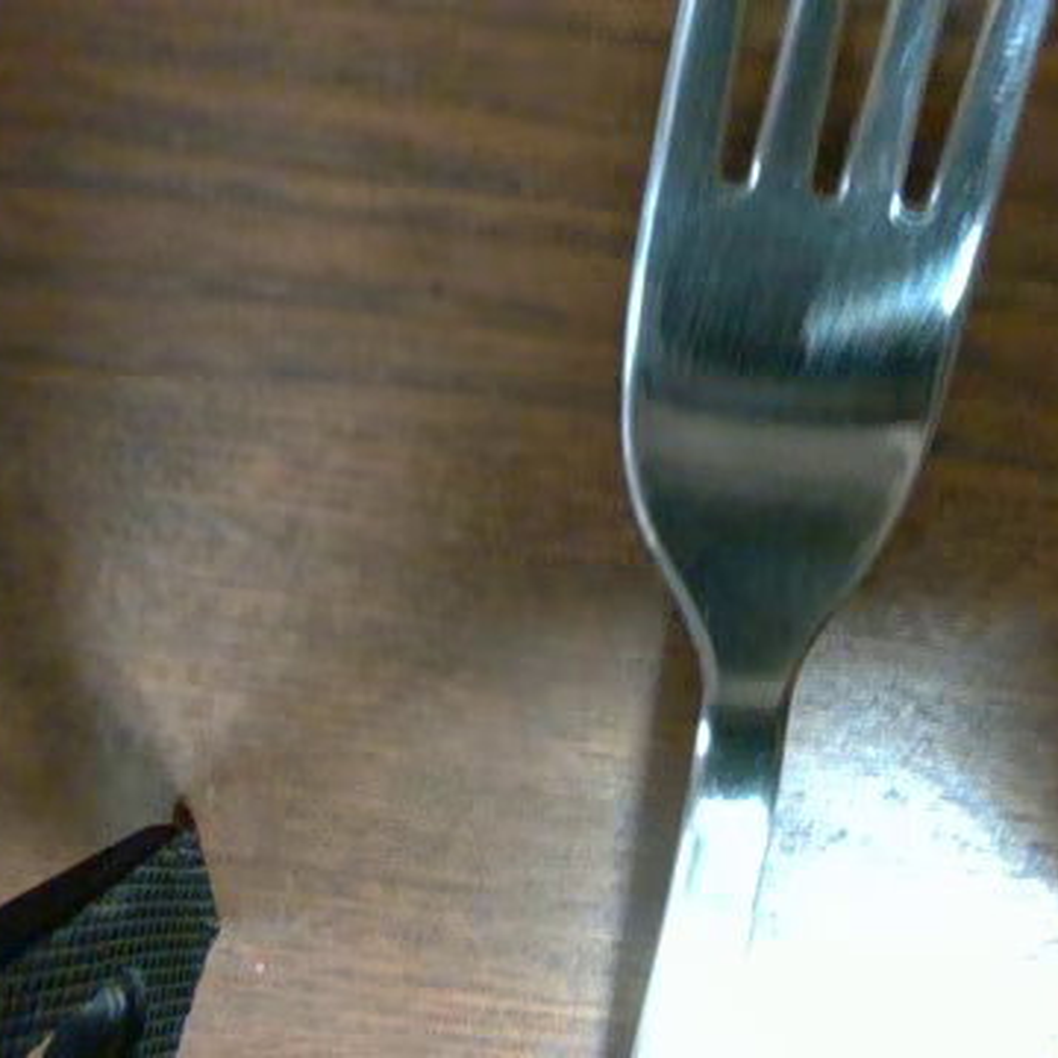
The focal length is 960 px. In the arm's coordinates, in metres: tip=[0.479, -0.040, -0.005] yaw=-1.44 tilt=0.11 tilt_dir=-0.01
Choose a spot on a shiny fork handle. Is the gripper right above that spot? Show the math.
Shiny fork handle: pixel (697, 988)
Going straight down, the gripper lands at: (650, 863)
Gap right in the picture ≈ 0.005 m
Gap up in the picture ≈ -0.016 m
Picture right, in the arm's axes = (cos(yaw), sin(yaw)) = (cos(-1.44), sin(-1.44)) = (0.130, -0.991)
Picture up, in the arm's axes = (-sin(yaw), cos(yaw)) = (0.991, 0.130)
Move = gap right × picture right + gap up × picture up = 0.005 × (0.130, -0.991) + (-0.016) × (0.991, 0.130) = (-0.015, -0.007) m
Goal = tip + move = (0.479, -0.040) + (-0.015, -0.007) = (0.464, -0.047) m
Distance to move = √((-0.015)² + (-0.007)²) = 0.017 m
Lined up (within 0.02 m)? 0.017 < 0.02, so yes
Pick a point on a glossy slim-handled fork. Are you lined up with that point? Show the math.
Glossy slim-handled fork: pixel (800, 283)
Going straight down, the gripper lands at: (650, 863)
Gap right in the picture ≈ 0.012 m
Gap up in the picture ≈ 0.058 m
Picture right, in the arm's axes = (cos(yaw), sin(yaw)) = (cos(-1.44), sin(-1.44)) = (0.130, -0.991)
Picture up, in the arm's axes = (-sin(yaw), cos(yaw)) = (0.991, 0.130)
Move = gap right × picture right + gap up × picture up = 0.012 × (0.130, -0.991) + 0.058 × (0.991, 0.130) = (0.059, -0.004) m
Goal = tip + move = (0.479, -0.040) + (0.059, -0.004) = (0.538, -0.044) m
Distance to move = √(0.059² + (-0.004)²) = 0.059 m
Lined up (within 0.02 m)? 0.059 ≥ 0.02, so no
